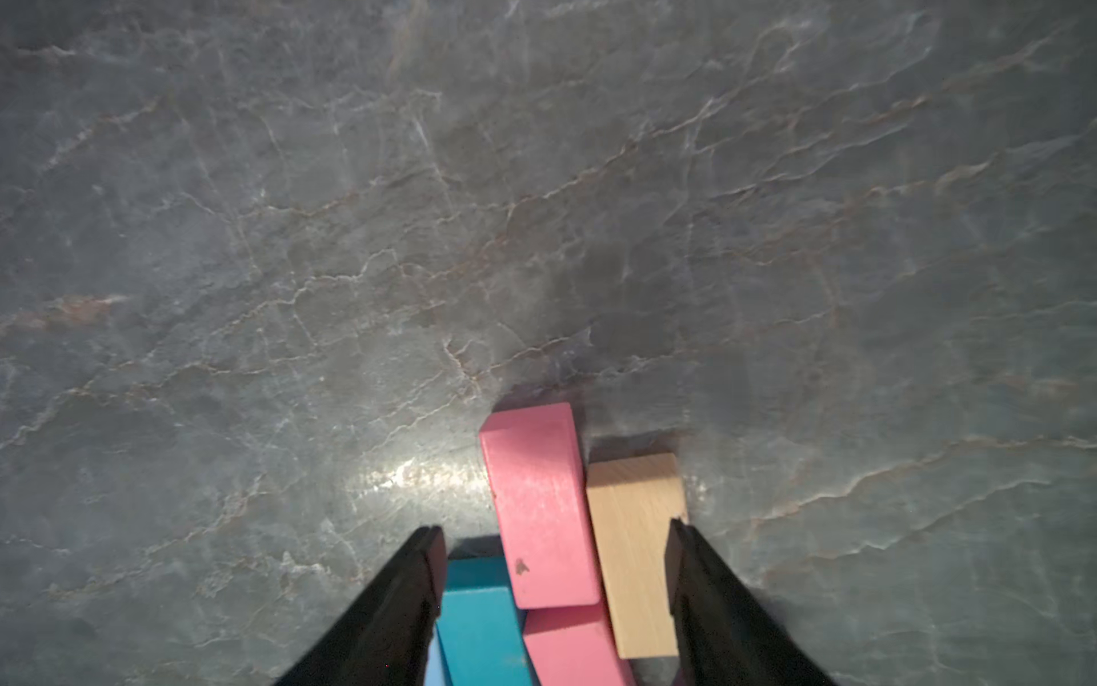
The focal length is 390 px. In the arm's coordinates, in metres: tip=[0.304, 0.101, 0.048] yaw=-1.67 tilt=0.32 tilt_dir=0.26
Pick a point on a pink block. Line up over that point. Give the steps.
Pink block: pixel (537, 504)
Where the gripper would land: (561, 493)
Offset right in the image ≈ -0.009 m
Offset up in the image ≈ -0.004 m
Image right, in the arm's axes = (cos(yaw), sin(yaw)) = (cos(-1.67), sin(-1.67)) = (-0.099, -0.995)
Image up, in the arm's axes = (-sin(yaw), cos(yaw)) = (0.995, -0.099)
Move = offset right × image right + offset up × image up = -0.009 × (-0.099, -0.995) + (-0.004) × (0.995, -0.099) = (-0.003, 0.009) m
Goal = tip + move = (0.304, 0.101) + (-0.003, 0.009) = (0.301, 0.110) m
Distance to move = √((-0.003)² + 0.009²) = 0.009 m
Lined up before the move (within 0.02 m)? 0.009 < 0.02, so yes
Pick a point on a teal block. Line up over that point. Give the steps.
Teal block: pixel (480, 617)
Where the gripper would land: (561, 493)
Offset right in the image ≈ -0.029 m
Offset up in the image ≈ -0.047 m
Image right, in the arm's axes = (cos(yaw), sin(yaw)) = (cos(-1.67), sin(-1.67)) = (-0.099, -0.995)
Image up, in the arm's axes = (-sin(yaw), cos(yaw)) = (0.995, -0.099)
Move = offset right × image right + offset up × image up = -0.029 × (-0.099, -0.995) + (-0.047) × (0.995, -0.099) = (-0.044, 0.034) m
Goal = tip + move = (0.304, 0.101) + (-0.044, 0.034) = (0.260, 0.135) m
Distance to move = √((-0.044)² + 0.034²) = 0.056 m
Lined up before the move (within 0.02 m)? 0.056 ≥ 0.02, so no
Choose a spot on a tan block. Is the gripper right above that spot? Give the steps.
Tan block: pixel (638, 547)
Where the gripper would land: (561, 493)
Offset right in the image ≈ 0.024 m
Offset up in the image ≈ -0.016 m
Image right, in the arm's axes = (cos(yaw), sin(yaw)) = (cos(-1.67), sin(-1.67)) = (-0.099, -0.995)
Image up, in the arm's axes = (-sin(yaw), cos(yaw)) = (0.995, -0.099)
Move = offset right × image right + offset up × image up = 0.024 × (-0.099, -0.995) + (-0.016) × (0.995, -0.099) = (-0.018, -0.022) m
Goal = tip + move = (0.304, 0.101) + (-0.018, -0.022) = (0.286, 0.079) m
Distance to move = √((-0.018)² + (-0.022)²) = 0.028 m
Lined up (within 0.02 m)? 0.028 ≥ 0.02, so no
